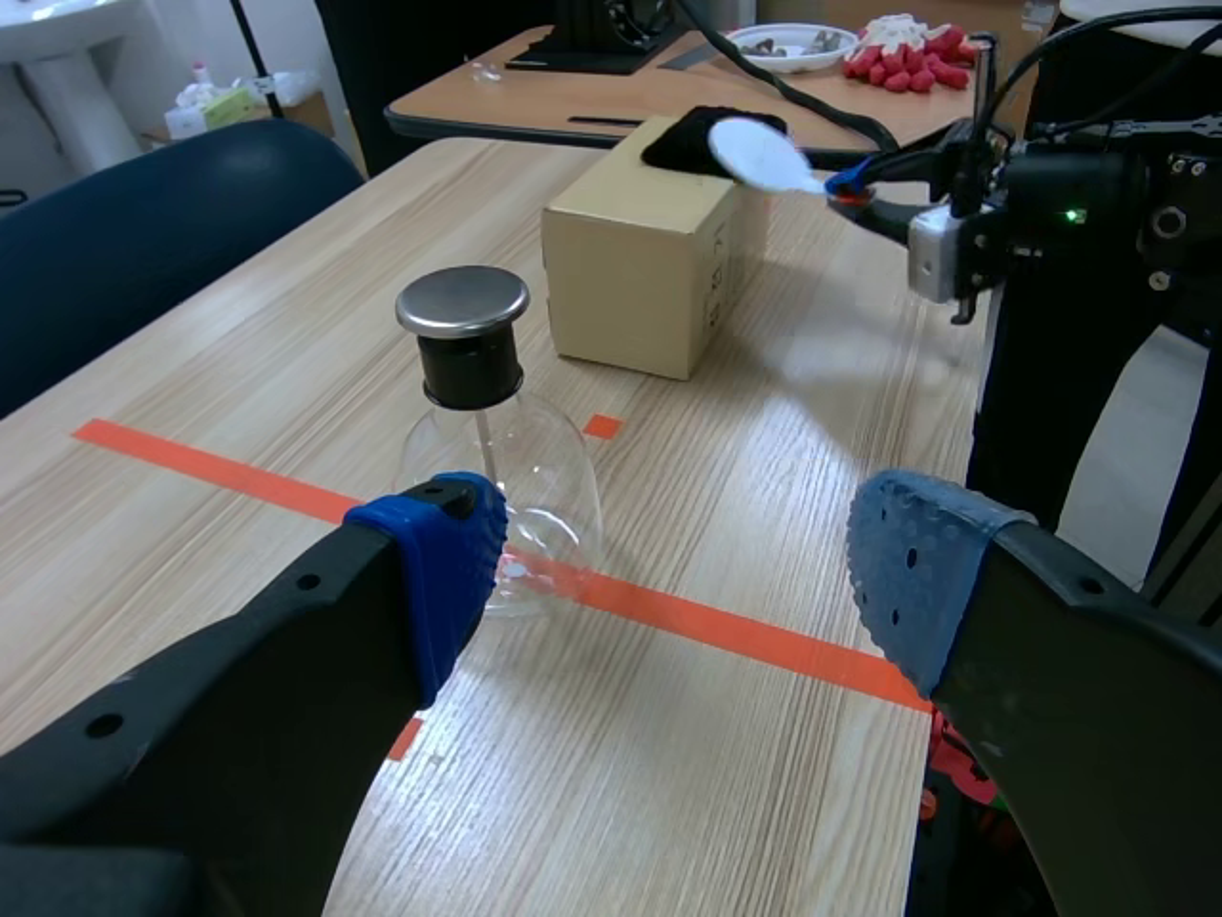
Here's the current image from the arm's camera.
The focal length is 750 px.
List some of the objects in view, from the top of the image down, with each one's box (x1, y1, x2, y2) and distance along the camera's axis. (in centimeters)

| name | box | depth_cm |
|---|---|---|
| red and white glove | [844, 13, 976, 94] | 84.2 |
| white plate | [727, 23, 857, 73] | 97.3 |
| black cloth | [642, 107, 787, 178] | 47.4 |
| beige cardboard box | [542, 118, 768, 380] | 43.7 |
| dark blue chair | [0, 120, 363, 416] | 58.8 |
| clear glass bottle | [395, 266, 603, 617] | 29.7 |

